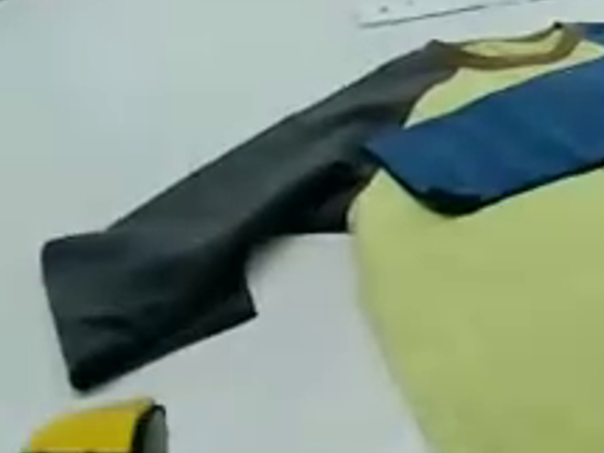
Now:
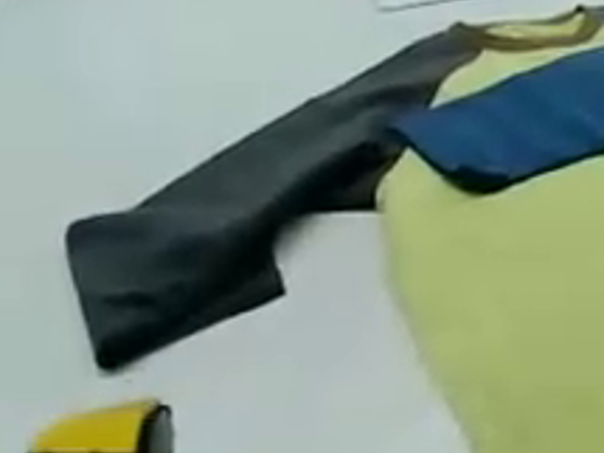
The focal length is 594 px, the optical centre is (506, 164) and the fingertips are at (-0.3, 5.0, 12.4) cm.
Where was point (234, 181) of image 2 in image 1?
[214, 196]
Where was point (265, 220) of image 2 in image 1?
[241, 239]
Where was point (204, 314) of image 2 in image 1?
[177, 336]
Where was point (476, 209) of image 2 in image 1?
[448, 230]
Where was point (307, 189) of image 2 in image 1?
[284, 207]
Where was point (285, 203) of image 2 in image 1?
[262, 221]
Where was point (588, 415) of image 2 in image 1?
[560, 436]
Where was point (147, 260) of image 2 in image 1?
[123, 279]
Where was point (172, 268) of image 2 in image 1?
[149, 288]
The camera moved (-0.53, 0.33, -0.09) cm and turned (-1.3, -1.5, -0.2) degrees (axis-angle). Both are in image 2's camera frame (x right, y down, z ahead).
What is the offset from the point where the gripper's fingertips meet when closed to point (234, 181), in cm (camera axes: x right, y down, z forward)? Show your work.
Match in image 1: (214, 196)
Lens distortion: too large to triangulate
Depth ≈ 31.2 cm
Right of the camera ≈ -15.4 cm
Down from the camera ≈ 0.9 cm
From the fingertips = (right, down, depth) - fingertips = (-15.4, 0.9, 31.2) - (-0.3, 5.0, 12.4) = (-15.1, -4.1, 18.8) cm
Between the fingers? no
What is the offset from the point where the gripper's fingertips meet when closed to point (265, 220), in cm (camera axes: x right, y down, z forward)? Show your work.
Match in image 1: (241, 239)
Lens distortion: too large to triangulate
Depth ≈ 28.4 cm
Right of the camera ≈ -12.3 cm
Down from the camera ≈ 2.9 cm
From the fingertips = (right, down, depth) - fingertips = (-12.3, 2.9, 28.4) - (-0.3, 5.0, 12.4) = (-12.0, -2.1, 16.0) cm
Between the fingers? no
